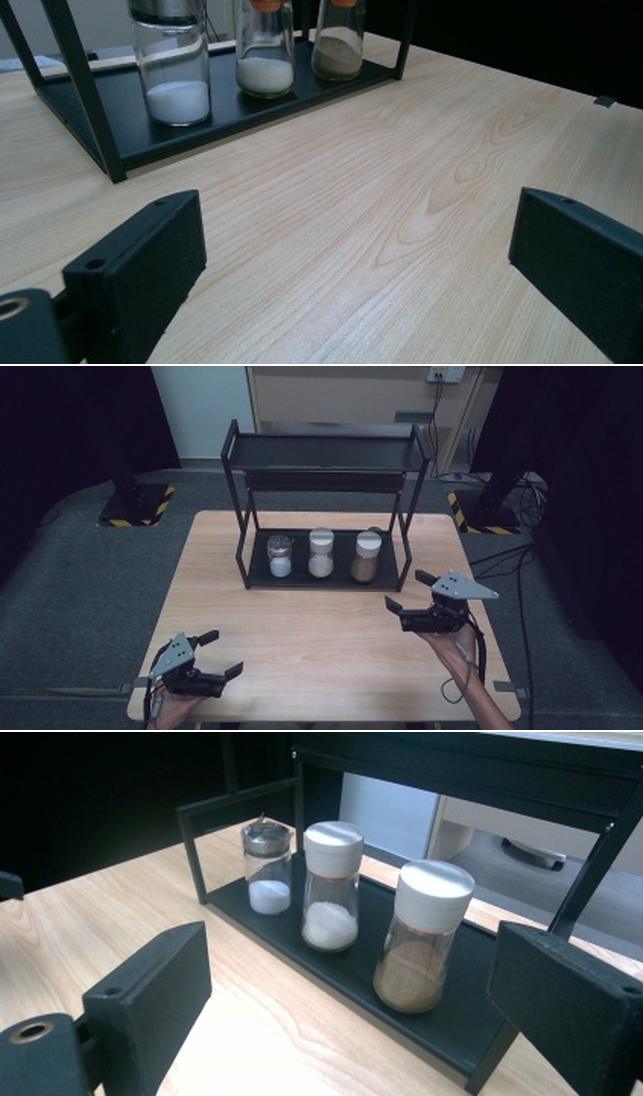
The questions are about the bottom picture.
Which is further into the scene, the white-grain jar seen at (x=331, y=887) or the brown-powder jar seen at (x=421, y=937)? the white-grain jar
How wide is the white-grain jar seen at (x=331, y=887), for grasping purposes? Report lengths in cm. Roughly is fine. 6 cm
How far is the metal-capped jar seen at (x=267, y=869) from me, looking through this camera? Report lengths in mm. 413 mm
